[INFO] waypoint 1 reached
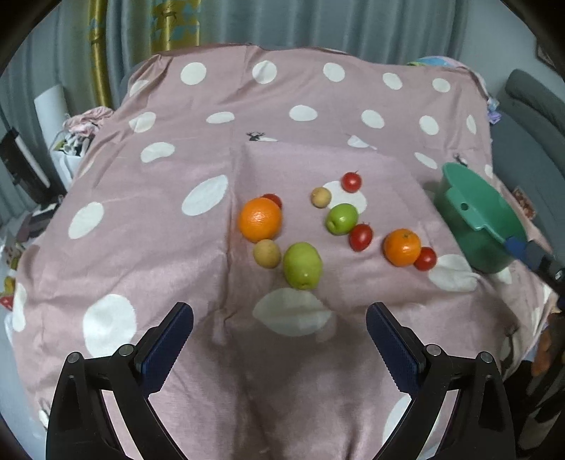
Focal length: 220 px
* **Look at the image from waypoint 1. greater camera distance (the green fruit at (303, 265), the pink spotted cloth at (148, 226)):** The pink spotted cloth.
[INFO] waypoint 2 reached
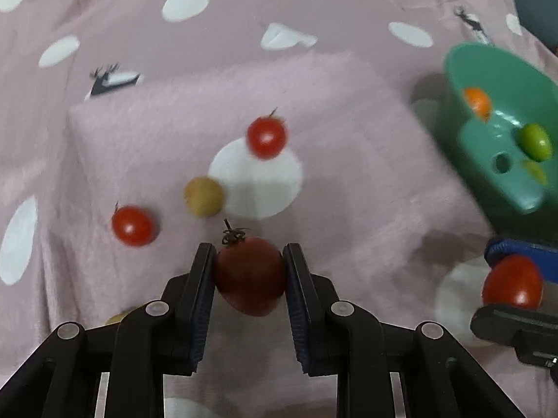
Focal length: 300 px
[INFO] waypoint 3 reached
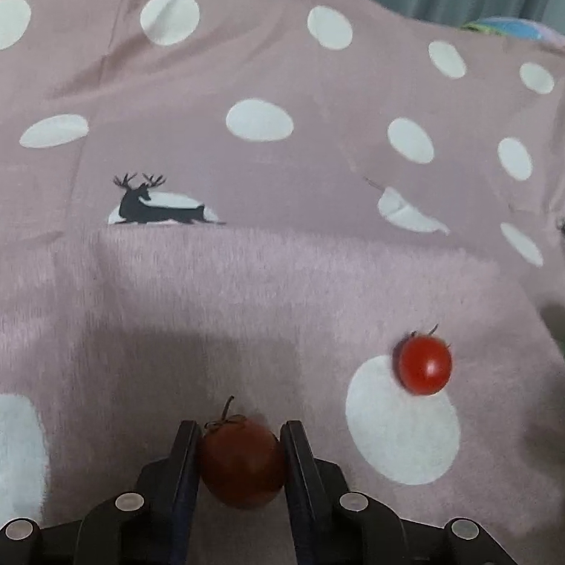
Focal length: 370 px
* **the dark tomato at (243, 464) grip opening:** 2.9 cm.
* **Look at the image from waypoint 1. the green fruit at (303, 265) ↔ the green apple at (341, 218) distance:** 8.1 cm.
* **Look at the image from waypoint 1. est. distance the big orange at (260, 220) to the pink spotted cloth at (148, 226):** 14.3 cm.
